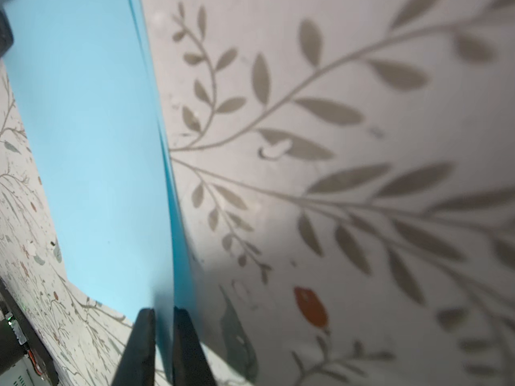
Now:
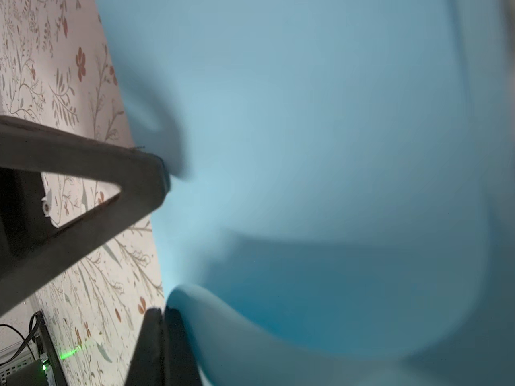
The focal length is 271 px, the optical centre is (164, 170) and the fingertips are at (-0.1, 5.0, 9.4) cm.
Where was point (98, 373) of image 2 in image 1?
[43, 286]
